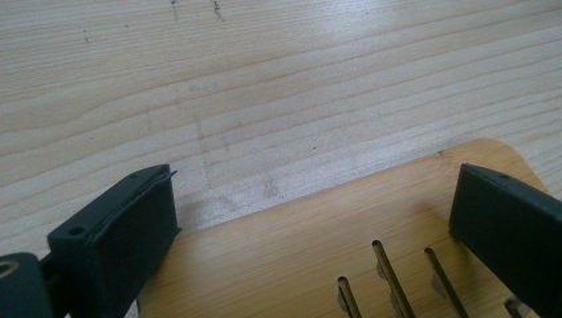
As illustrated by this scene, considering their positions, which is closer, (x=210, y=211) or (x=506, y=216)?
(x=506, y=216)

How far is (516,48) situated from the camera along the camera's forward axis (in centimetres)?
14.6

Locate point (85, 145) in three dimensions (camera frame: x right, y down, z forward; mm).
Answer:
(-77, -6, 113)

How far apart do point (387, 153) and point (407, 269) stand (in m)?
0.046

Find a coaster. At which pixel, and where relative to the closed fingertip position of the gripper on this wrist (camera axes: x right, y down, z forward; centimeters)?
[279, 259], offset (-1.0, 2.4, -2.3)

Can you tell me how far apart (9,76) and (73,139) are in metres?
0.046

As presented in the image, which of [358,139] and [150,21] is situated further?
[150,21]

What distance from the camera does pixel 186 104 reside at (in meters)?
0.122

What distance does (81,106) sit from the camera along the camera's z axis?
4.71 inches

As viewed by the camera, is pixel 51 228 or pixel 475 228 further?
pixel 51 228

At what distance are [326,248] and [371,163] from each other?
4.1cm

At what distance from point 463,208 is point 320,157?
52 millimetres

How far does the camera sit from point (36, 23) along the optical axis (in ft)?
0.451

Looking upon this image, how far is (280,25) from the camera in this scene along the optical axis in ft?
0.473

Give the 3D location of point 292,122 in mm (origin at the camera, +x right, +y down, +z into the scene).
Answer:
(5, -15, 121)

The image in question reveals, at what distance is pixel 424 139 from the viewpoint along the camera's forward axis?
0.121m

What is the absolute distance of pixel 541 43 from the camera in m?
0.148

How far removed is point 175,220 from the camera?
87 mm
